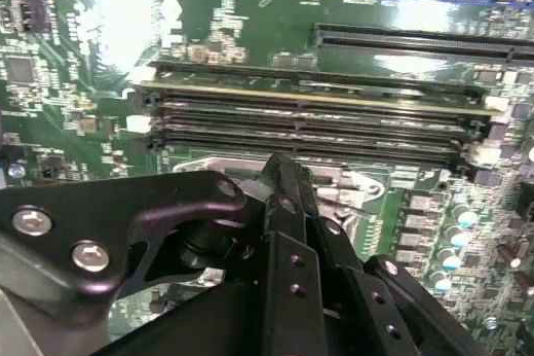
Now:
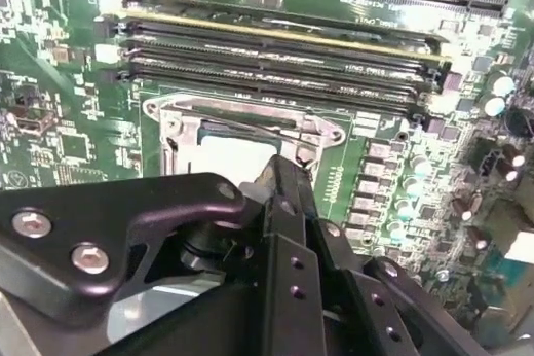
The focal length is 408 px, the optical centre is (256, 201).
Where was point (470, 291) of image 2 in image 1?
[521, 338]
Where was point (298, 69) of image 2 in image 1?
[333, 126]
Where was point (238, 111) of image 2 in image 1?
hidden
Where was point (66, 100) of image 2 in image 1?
[93, 169]
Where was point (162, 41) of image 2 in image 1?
[193, 107]
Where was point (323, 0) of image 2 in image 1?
[359, 59]
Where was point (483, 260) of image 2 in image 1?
[532, 305]
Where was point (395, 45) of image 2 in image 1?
[440, 102]
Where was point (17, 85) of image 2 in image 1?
[43, 157]
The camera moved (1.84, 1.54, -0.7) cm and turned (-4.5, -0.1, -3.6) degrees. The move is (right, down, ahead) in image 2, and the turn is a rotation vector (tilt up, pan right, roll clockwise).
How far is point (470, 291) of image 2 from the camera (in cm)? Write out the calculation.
Match in image 1: (521, 338)
Lens distortion: small
Without the rotation = (521, 338) rotated by (4.5, 0.1, 3.6) degrees = (508, 319)
Shift in x = 508 − 470 = 38 px
Pixels from centre = 508 − 256 = 252 px
Depth = (focal length × move right − pixels from centre × move ahead) ÷ shift = (408 × 1.84 − 252 × (-0.7)) ÷ 38 = (750.72 − (-176.4)) ÷ 38 = 927.12 ÷ 38 = 24.4 cm
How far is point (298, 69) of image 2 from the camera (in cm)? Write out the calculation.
Match in image 1: (333, 126)
Lens distortion: small
Without the rotation = (333, 126) rotated by (4.5, 0.1, 3.6) degrees = (341, 97)
Shift in x = 341 − 298 = 43 px
Pixels from centre = 341 − 256 = 85 px
Depth = (focal length × move right − pixels from centre × move ahead) ÷ shift = (408 × 1.84 − 85 × (-0.7)) ÷ 43 = (750.72 − (-59.5)) ÷ 43 = 810.22 ÷ 43 = 18.8 cm
